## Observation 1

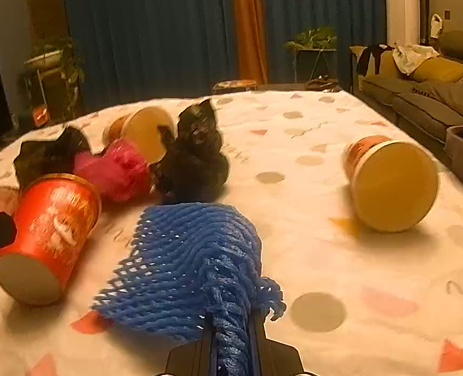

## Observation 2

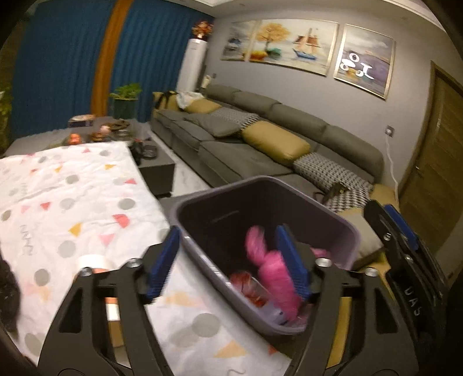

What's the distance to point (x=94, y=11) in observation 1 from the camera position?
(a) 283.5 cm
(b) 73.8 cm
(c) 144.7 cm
(a)
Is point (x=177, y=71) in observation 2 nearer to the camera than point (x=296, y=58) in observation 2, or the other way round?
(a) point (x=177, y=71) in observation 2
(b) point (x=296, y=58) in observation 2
(b)
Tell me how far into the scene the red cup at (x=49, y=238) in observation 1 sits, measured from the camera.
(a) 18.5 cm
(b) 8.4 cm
(a)
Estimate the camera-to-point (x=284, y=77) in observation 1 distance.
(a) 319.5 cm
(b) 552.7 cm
(a)
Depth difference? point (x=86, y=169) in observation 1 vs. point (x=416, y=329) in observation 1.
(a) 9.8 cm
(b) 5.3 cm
(a)
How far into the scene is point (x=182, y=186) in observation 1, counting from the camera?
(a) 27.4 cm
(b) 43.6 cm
(a)
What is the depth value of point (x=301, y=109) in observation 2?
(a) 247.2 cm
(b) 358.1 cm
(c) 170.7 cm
(c)
